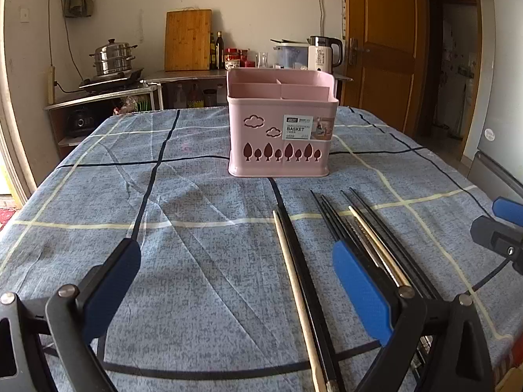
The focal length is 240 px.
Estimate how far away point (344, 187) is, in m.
0.30
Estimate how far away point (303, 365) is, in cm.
11.8
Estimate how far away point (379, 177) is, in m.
0.32
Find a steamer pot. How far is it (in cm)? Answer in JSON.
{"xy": [112, 57], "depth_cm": 116.3}
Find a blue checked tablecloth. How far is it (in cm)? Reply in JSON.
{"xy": [199, 255], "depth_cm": 20.9}
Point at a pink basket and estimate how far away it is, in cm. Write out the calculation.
Position in the image: (279, 129)
Edge pixels: (229, 122), (334, 122)
Span in pixels = 334 - 229 = 105 px
True span ≈ 13.8 cm
Distance from the camera = focal length × true span / span in pixels = 240 × 13.8 / 105 = 31.5 cm
